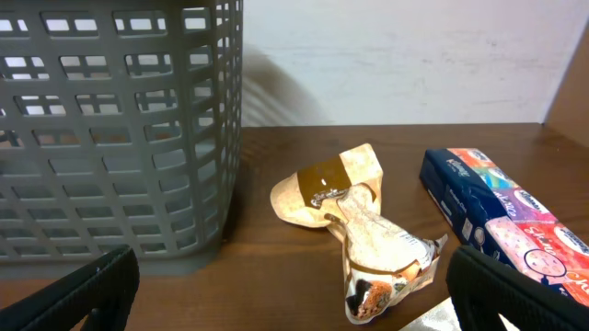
I need to know which is nearer the camera, the blue box located at (497, 207) or pixel (16, 116). pixel (16, 116)
I need to know which is nearer the camera, pixel (417, 142) or the tan wrapper located at (354, 217). tan wrapper located at (354, 217)
I need to know which is nearer the camera, pixel (352, 311) or pixel (14, 106). pixel (14, 106)
I need to know which is nearer the camera, pixel (420, 27) or pixel (173, 310). pixel (173, 310)
What is the distance between the camera and pixel (271, 155)? Report lengths in millimeters. Just the number. 516
Give me the direct distance from pixel (16, 116) to pixel (420, 27). Report lengths in millimeters. Just the number. 587
